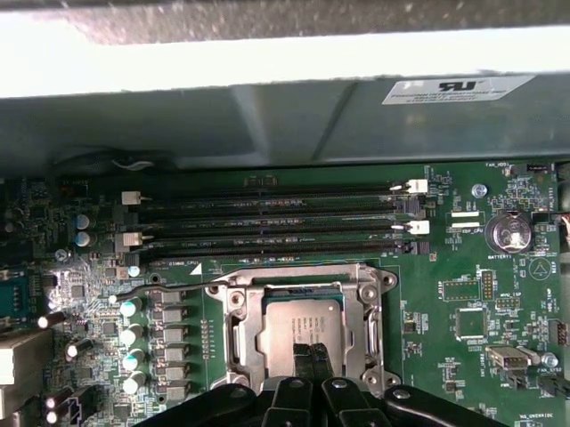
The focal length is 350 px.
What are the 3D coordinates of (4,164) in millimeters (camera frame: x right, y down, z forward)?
(-127, -24, 158)

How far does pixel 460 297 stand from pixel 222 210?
0.138 metres

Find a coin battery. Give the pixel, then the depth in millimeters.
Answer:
(510, 233), 186 millimeters

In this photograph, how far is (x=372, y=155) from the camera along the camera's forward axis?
176 mm

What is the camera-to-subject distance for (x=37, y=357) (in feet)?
0.589

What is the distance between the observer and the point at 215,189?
0.190m

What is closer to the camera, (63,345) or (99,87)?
(99,87)

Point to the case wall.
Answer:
(285,125)

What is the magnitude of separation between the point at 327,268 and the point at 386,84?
125mm

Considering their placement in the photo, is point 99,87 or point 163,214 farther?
point 163,214

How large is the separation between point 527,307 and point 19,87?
0.233m

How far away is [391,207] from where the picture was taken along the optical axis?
18.8 cm

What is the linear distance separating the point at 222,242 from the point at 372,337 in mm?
94

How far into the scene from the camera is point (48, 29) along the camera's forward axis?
42 millimetres

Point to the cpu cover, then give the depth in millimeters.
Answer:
[233,331], 187 millimeters

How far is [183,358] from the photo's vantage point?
0.186m

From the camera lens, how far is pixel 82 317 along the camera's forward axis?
191 mm

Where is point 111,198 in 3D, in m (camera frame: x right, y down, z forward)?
(-0.095, -0.010, 0.191)

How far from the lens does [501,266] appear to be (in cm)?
19.2
